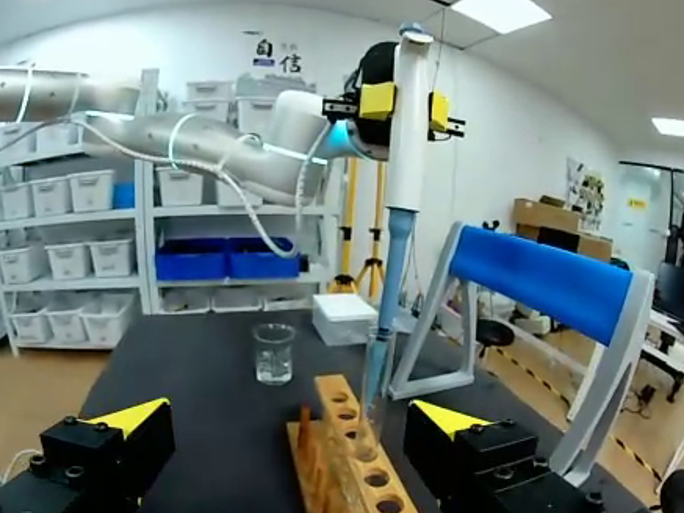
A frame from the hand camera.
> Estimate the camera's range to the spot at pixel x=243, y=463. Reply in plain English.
Roughly 31 centimeters.
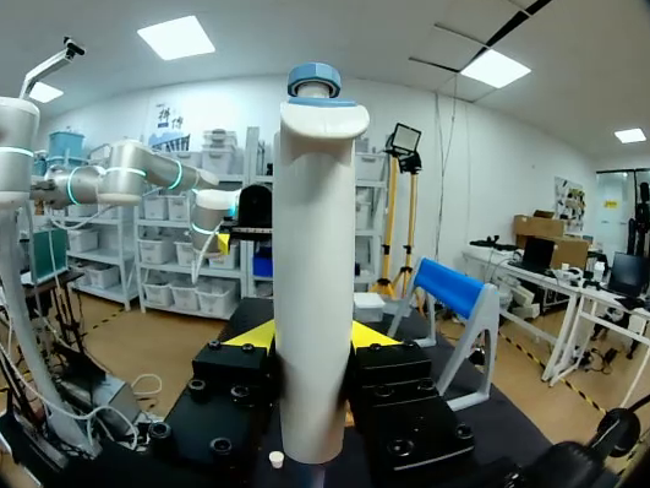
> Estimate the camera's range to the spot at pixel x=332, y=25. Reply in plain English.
Roughly 153 centimeters.
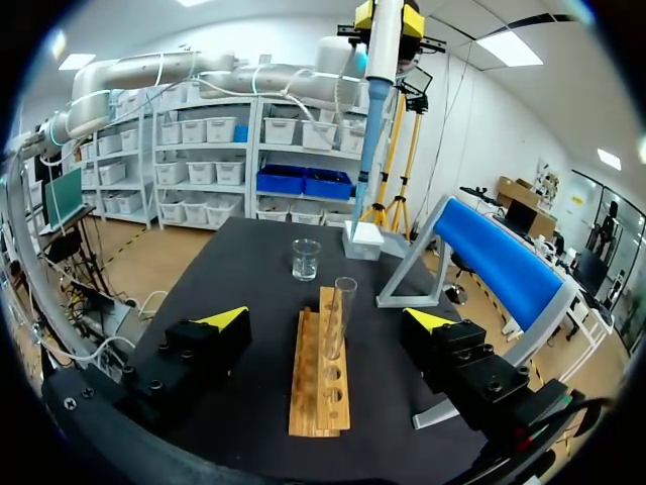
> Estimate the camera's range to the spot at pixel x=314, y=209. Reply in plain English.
Roughly 222 centimeters.
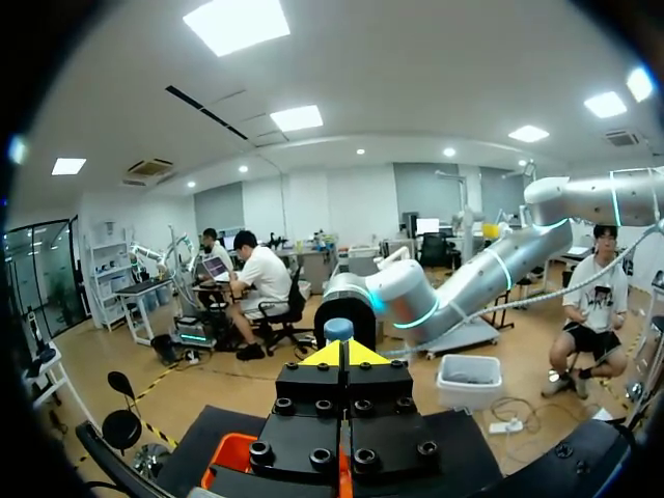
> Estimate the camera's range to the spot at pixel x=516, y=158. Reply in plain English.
Roughly 349 centimeters.
